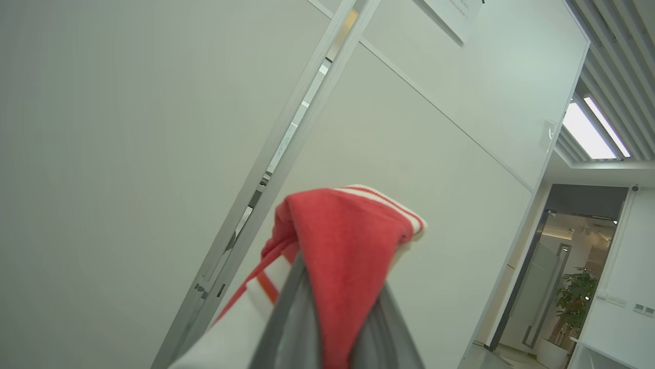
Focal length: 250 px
**Estimate the distance from the camera to the surface at (515,126).**
93 cm.

**Estimate the distance from the camera to the surface at (474,95).**
85 cm.

**Estimate the distance from the camera to the surface at (406,70).**
75 cm.

**Estimate the distance from the camera to the surface at (522,267).**
323 cm.

**Estimate the distance from the camera to the surface at (390,128).**
74 cm.

